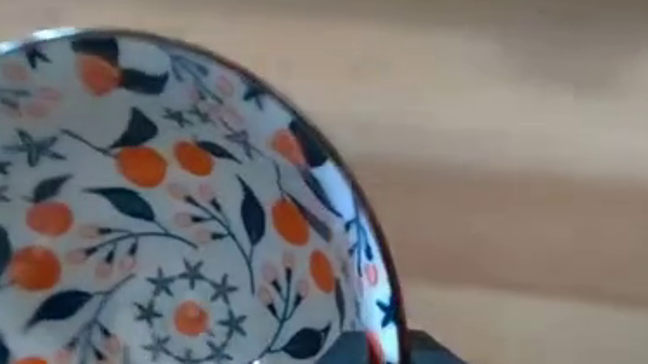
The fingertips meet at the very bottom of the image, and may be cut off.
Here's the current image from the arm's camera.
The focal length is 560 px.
the flowered bowl at pixel (113, 259) left or right of hand: Left.
wrist frame vert delta from the gripper axis to the flowered bowl at pixel (113, 259): Up: 0.9 centimetres.
the flowered bowl at pixel (113, 259) offset from the jaw tips along pointing direction: 2.8 centimetres.
